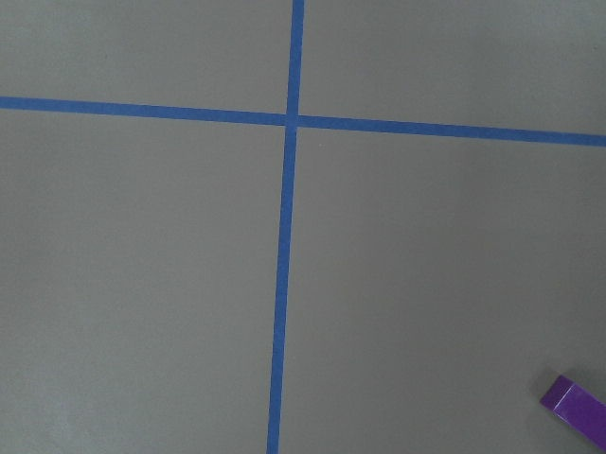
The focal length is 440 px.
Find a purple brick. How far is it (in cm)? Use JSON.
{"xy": [576, 408], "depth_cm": 35.5}
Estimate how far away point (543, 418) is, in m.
0.380
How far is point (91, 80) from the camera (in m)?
0.367
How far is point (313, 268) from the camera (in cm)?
37.4
